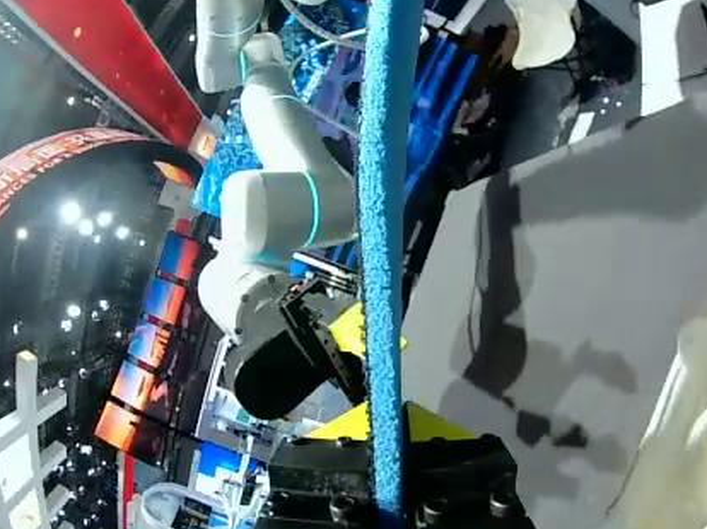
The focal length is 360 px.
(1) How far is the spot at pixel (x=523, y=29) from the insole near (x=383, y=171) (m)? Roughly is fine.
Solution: 2.1
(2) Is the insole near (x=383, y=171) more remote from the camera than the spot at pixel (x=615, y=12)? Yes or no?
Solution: no
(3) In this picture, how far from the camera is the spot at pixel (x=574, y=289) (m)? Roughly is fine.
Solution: 0.4
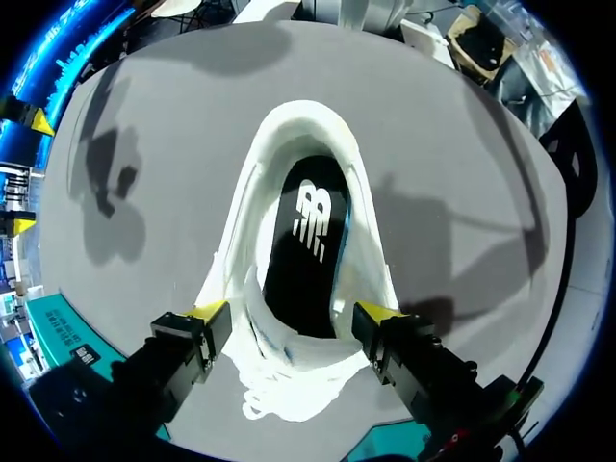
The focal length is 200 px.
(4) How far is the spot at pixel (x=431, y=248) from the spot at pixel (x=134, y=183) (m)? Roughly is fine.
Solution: 0.4
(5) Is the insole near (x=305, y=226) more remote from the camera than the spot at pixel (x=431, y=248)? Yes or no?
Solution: no
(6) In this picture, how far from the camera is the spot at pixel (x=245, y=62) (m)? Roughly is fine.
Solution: 0.2
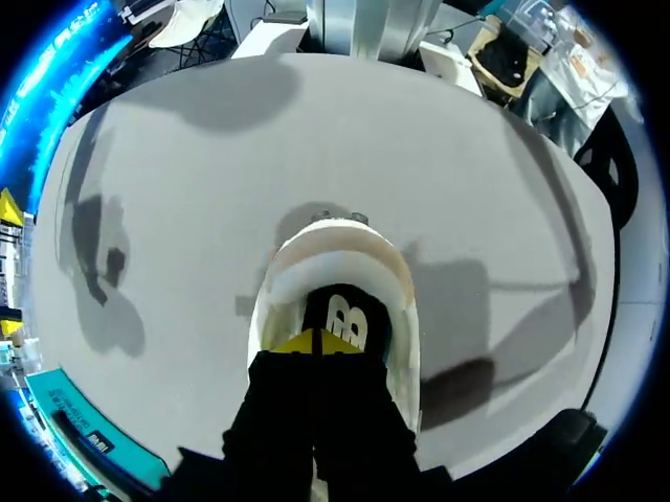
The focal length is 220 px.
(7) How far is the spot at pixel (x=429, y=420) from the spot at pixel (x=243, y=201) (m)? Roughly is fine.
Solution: 0.3
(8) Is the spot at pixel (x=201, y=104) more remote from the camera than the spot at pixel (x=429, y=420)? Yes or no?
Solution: yes
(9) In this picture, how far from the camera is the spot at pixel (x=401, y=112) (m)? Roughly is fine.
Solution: 0.2
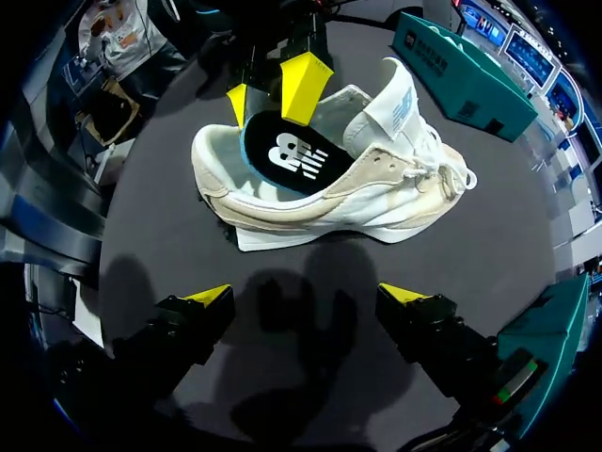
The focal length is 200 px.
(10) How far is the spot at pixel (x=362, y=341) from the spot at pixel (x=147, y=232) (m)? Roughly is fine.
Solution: 0.3
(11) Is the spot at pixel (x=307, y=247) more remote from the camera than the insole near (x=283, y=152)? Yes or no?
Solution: yes
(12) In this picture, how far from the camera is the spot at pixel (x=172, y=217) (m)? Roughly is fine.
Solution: 0.2
